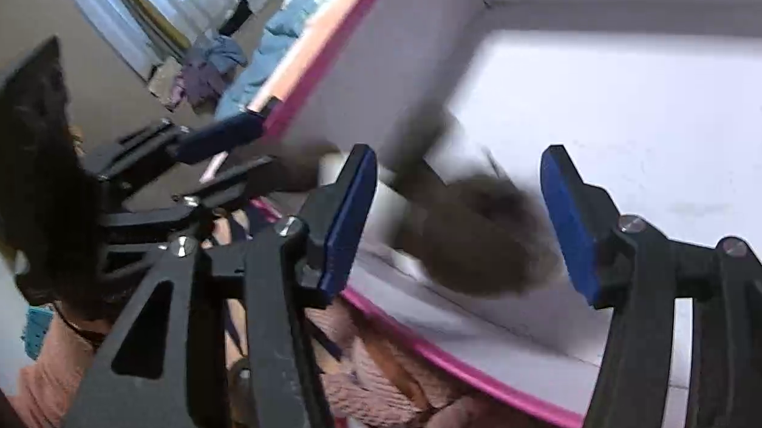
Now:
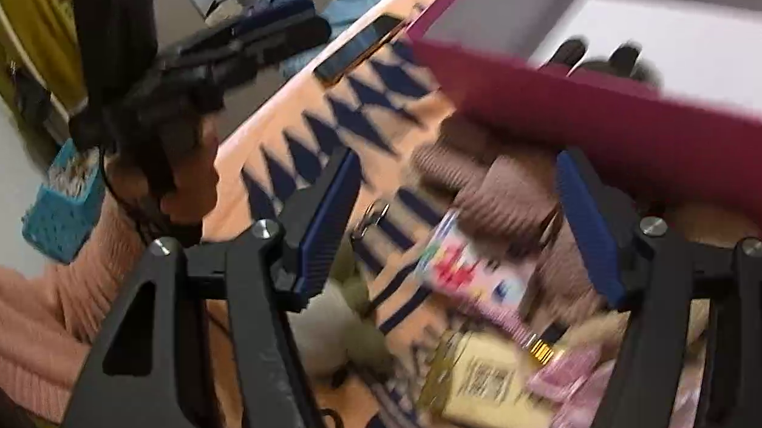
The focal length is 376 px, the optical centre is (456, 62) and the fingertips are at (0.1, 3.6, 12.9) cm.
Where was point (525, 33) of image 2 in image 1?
[418, 104]
